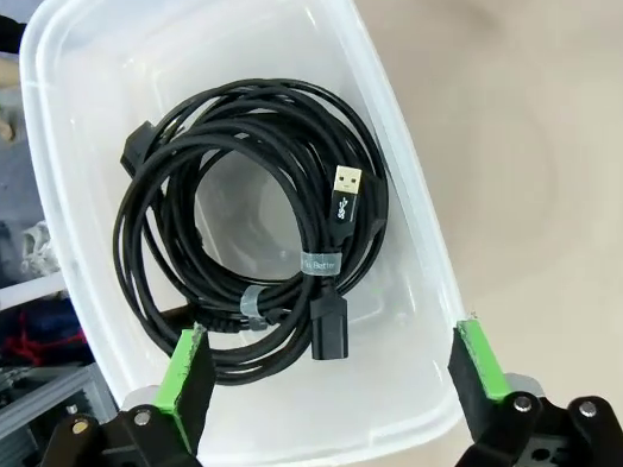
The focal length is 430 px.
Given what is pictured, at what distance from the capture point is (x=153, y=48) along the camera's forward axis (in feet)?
1.022

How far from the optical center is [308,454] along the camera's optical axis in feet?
0.718

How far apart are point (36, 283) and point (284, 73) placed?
1.329 metres

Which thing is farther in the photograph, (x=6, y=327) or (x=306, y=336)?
(x=6, y=327)

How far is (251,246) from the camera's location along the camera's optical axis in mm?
321

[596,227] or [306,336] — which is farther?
[596,227]

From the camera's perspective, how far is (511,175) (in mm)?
281

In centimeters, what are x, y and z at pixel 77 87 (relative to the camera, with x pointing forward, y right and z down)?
(27.5, -17.4, -10.7)

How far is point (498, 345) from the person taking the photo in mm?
297

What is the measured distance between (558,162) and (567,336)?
0.133m

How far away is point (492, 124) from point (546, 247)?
97 mm

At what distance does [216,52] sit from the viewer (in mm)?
306

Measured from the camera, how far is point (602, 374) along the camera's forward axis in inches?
10.98

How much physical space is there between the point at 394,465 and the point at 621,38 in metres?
0.394

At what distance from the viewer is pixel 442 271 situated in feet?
0.639

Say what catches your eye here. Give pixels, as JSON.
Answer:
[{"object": "cables", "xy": [252, 244]}]

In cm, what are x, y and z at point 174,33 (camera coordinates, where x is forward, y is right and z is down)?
(30.6, -11.0, -15.7)

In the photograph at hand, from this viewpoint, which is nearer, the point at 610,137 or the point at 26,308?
the point at 610,137
